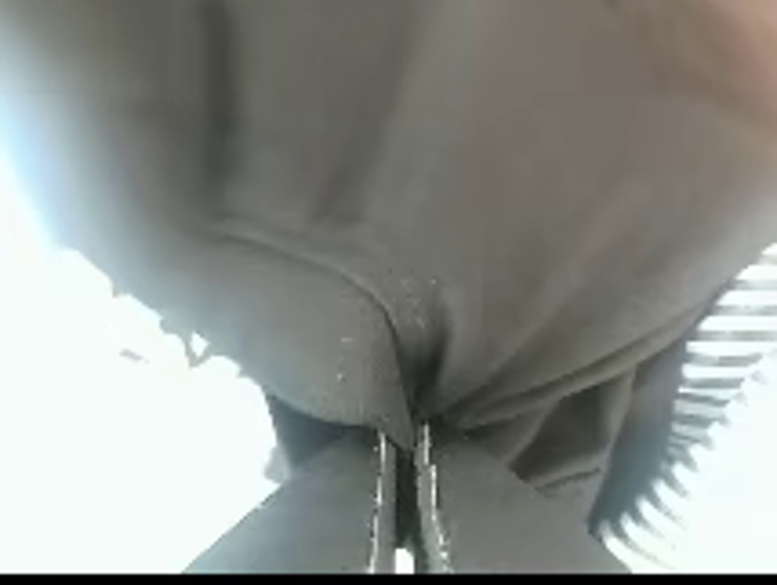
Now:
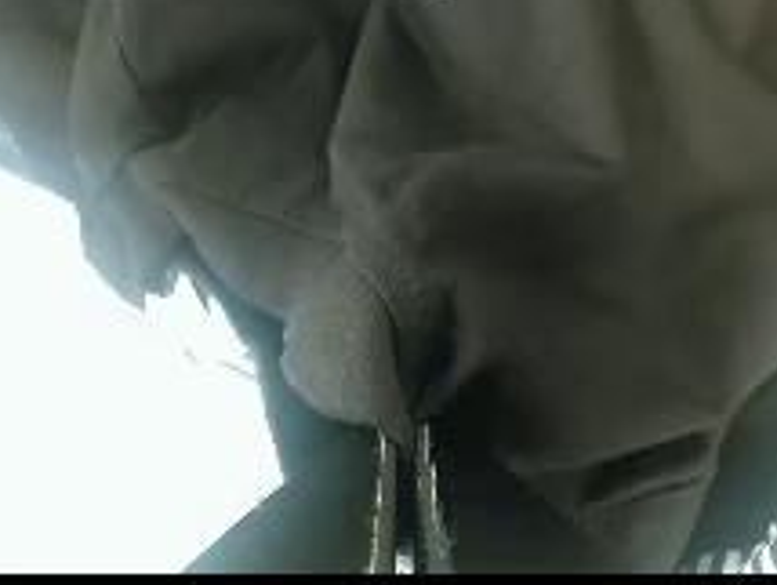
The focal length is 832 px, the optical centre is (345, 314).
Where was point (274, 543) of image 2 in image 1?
on the gripper
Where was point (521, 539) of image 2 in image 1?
on the gripper
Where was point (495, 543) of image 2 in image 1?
on the gripper
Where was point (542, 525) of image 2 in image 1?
on the gripper
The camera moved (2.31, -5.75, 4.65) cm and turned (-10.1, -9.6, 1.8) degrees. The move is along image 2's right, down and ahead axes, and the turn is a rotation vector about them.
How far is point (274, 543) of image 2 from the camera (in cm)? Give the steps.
In image 1: it moves with the camera, so can't triangulate
Estimated depth ≈ 10.6 cm
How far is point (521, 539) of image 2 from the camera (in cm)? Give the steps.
In image 1: it moves with the camera, so can't triangulate
Estimated depth ≈ 10.7 cm
